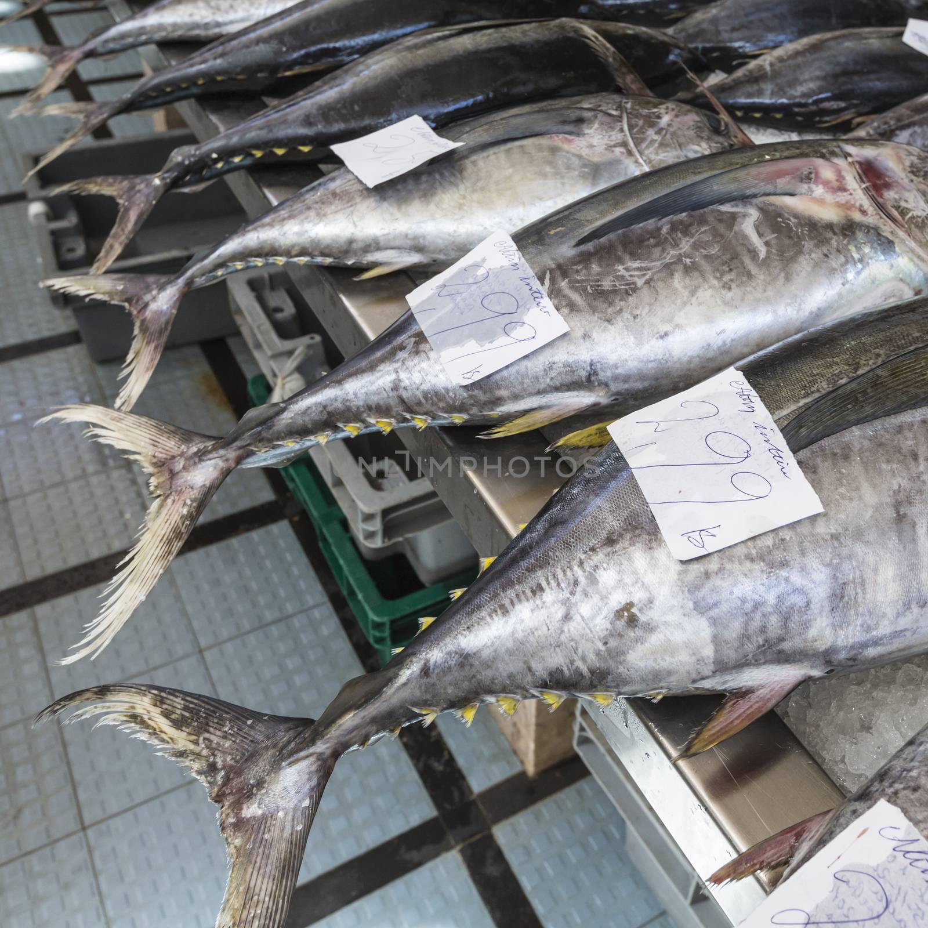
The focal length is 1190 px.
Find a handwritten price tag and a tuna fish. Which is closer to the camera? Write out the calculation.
Handwritten price tag: at (713, 466), depth ≈ 111.6 cm
Tuna fish: at (430, 200), depth ≈ 140.8 cm
Comparison: 111.6 < 140.8
Closer: handwritten price tag
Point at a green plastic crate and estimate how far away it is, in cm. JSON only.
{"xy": [354, 569], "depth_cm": 185.0}
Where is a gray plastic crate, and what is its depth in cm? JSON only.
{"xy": [362, 459], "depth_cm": 185.1}
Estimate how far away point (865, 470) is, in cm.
110.3
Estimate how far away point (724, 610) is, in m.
1.087
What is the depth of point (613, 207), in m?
1.294
